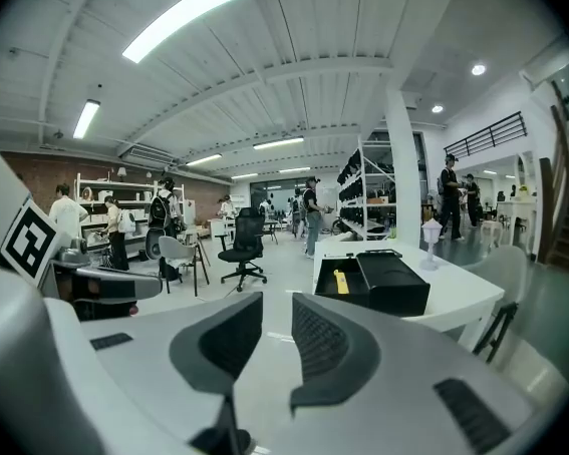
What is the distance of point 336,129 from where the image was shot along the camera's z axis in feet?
10.478

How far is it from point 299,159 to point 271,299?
4.578 metres

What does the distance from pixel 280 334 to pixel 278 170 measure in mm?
4805

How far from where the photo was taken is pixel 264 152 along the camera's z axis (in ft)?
14.814

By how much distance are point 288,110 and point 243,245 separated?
275.5 centimetres

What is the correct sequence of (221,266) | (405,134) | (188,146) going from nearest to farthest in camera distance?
(405,134), (221,266), (188,146)

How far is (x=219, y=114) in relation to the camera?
2461 mm

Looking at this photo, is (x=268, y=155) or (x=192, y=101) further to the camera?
(x=268, y=155)

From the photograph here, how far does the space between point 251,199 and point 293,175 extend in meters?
1.787

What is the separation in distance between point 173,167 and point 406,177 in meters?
6.038

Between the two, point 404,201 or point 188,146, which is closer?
point 404,201

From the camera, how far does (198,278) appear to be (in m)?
2.241

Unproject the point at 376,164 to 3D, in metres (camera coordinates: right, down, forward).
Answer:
(1.418, -0.939, 2.021)

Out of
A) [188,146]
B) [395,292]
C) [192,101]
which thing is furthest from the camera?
[188,146]

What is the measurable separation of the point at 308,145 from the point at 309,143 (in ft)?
0.453

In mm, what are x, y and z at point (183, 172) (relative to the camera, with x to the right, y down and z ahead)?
(-3554, -1903, 4497)

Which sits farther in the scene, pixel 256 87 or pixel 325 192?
pixel 325 192

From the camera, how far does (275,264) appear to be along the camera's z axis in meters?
2.921

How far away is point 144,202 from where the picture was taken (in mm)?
3137

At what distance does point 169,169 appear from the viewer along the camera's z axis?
4059mm

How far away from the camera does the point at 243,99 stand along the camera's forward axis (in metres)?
2.137

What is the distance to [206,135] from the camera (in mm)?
3202

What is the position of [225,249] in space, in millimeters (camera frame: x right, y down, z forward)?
(-891, 333, 2188)
